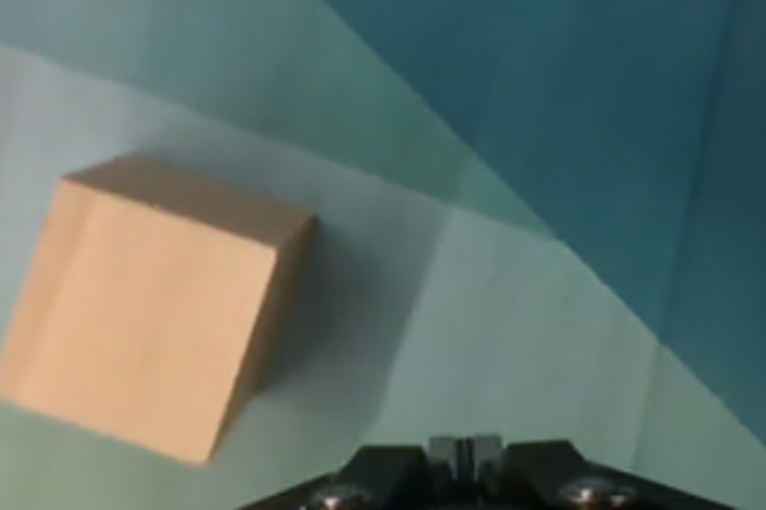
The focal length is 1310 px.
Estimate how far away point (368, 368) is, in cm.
39.8
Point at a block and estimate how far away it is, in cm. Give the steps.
Pixel: (167, 252)
Endpoints: (108, 432), (195, 176)
Apparent size = √((195 − 108)² + (432 − 176)²) = 270 px
Real size ≈ 7.4 cm
Distance from the camera = focal length × real size ÷ apparent size = 1310 × 7.4 ÷ 270 = 35.9 cm
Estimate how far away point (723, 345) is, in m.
0.396
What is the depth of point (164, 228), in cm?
33.7
